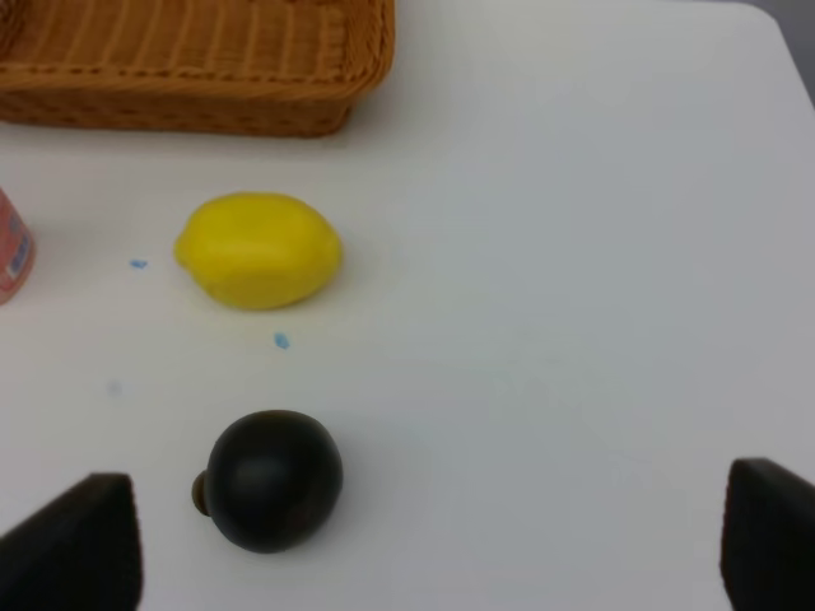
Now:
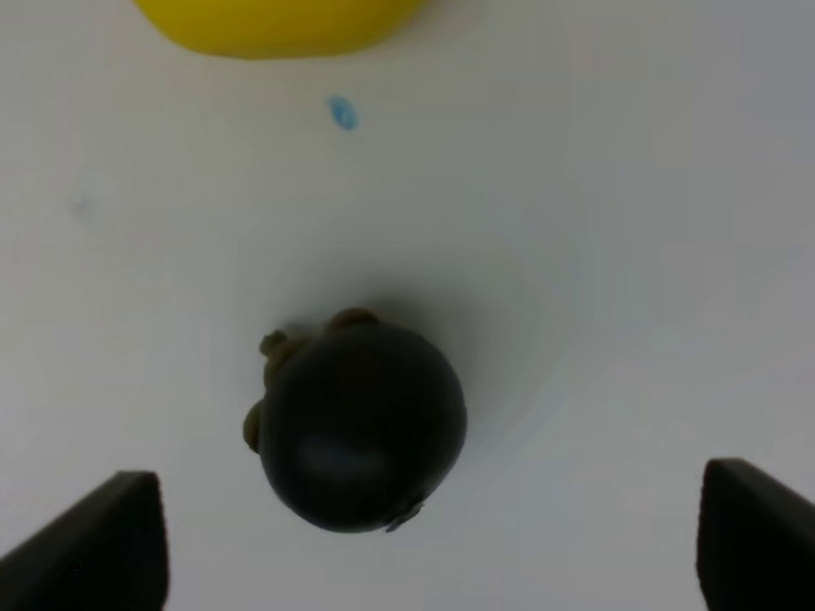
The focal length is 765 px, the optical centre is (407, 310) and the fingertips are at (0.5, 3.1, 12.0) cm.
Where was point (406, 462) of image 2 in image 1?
[300, 476]
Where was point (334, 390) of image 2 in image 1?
[256, 433]
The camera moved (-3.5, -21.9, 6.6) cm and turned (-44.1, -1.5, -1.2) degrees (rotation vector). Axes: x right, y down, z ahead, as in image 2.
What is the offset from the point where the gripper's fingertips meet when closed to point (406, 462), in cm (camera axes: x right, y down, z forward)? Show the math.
Match in image 1: (300, 476)
Lens distortion: small
Corrected for the turn = (300, 476) rotated by (44.1, 1.5, 1.2) degrees = (310, -167)
Shift in y = -167 - 462 = -629 px
Pixels from centre = -167 - 310 = -477 px
Depth = (focal length * move down - pixels from centre * move ahead) / shift = (765 * (-21.9) - (-477) * 6.6) / (-629) = (-16753.5 - (-3148.2)) / (-629) = -13605.3 / (-629) = 21.6 cm
Right of the camera = (x - centre x) * depth / focal length = (406 - 407) * 21.6 / 765 = 0.0 cm
Down from the camera = (y - centre y) * depth / focal length = (462 - 310) * 21.6 / 765 = 4.3 cm
From the fingertips = (right, down, depth) - fingertips = (0.0, 4.3, 21.6) - (0.5, 3.1, 12.0) = (-0.5, 1.2, 9.6) cm
Is that point where the fingertips would close? no
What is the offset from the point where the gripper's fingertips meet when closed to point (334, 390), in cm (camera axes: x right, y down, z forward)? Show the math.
Match in image 1: (256, 433)
Lens distortion: small
Corrected for the turn = (256, 433) rotated by (44.1, 1.5, 1.2) degrees = (253, -228)
Shift in y = -228 - 390 = -618 px
Pixels from centre = -228 - 310 = -538 px
Depth = (focal length * move down - pixels from centre * move ahead) / shift = (765 * (-21.9) - (-538) * 6.6) / (-618) = (-16753.5 - (-3550.8)) / (-618) = -13202.7 / (-618) = 21.4 cm
Right of the camera = (x - centre x) * depth / focal length = (334 - 407) * 21.4 / 765 = -2.0 cm
Down from the camera = (y - centre y) * depth / focal length = (390 - 310) * 21.4 / 765 = 2.2 cm
From the fingertips = (right, down, depth) - fingertips = (-2.0, 2.2, 21.4) - (0.5, 3.1, 12.0) = (-2.5, -0.9, 9.4) cm
Is that point where the fingertips would close? no
